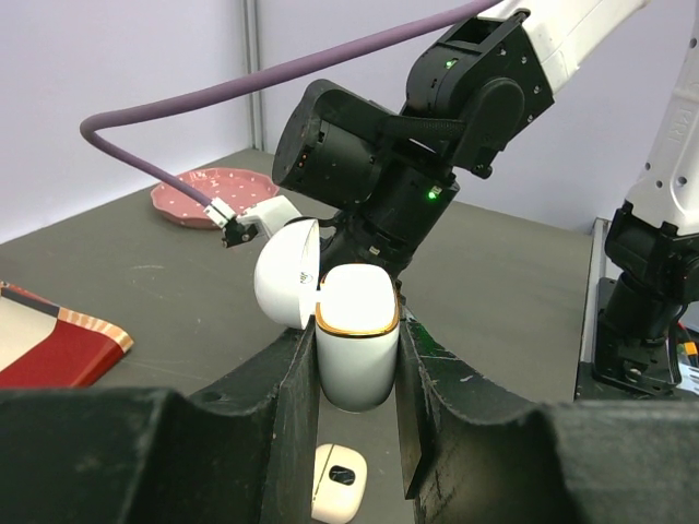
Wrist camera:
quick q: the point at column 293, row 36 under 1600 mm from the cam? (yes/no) yes
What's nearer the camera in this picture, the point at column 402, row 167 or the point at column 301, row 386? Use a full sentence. Measured from the camera, the closer of the point at column 402, row 167 and the point at column 301, row 386 is the point at column 301, row 386.
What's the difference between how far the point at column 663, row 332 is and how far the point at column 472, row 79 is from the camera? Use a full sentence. From the viewpoint, the point at column 663, row 332 is farther than the point at column 472, row 79 by approximately 211 mm.
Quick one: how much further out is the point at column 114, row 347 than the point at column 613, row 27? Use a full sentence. Relative to the point at column 613, row 27, the point at column 114, row 347 is further back by 136 mm.
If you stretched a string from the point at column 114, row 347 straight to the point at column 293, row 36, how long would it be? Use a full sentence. From the point at column 114, row 347 to the point at column 293, row 36 it is 699 mm.
